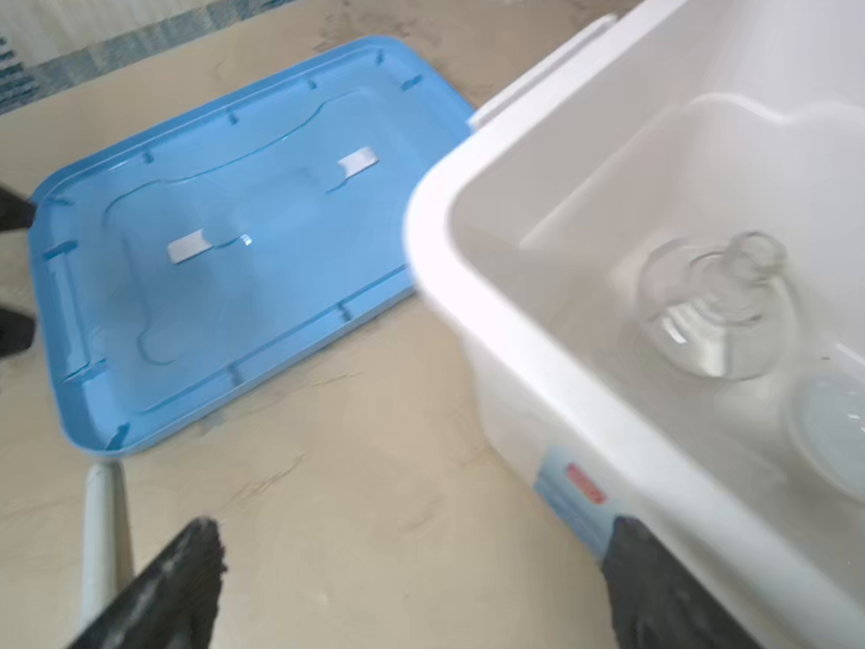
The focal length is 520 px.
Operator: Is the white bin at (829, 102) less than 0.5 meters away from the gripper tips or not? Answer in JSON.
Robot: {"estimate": true}
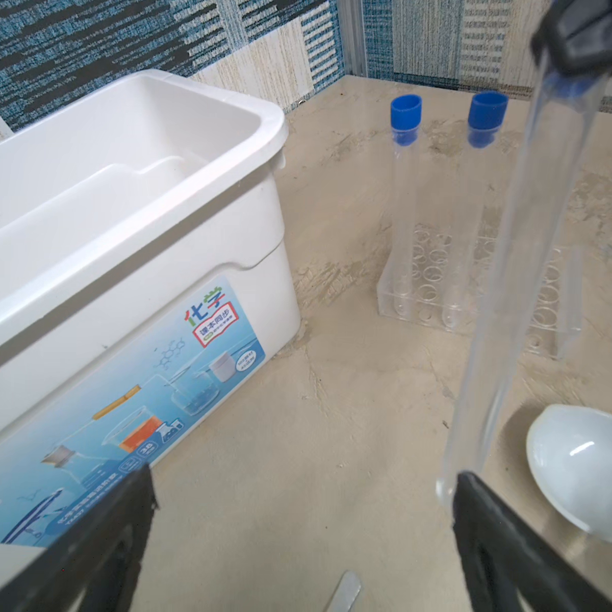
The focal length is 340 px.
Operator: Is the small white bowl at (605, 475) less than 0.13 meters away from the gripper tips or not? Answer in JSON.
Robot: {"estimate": false}
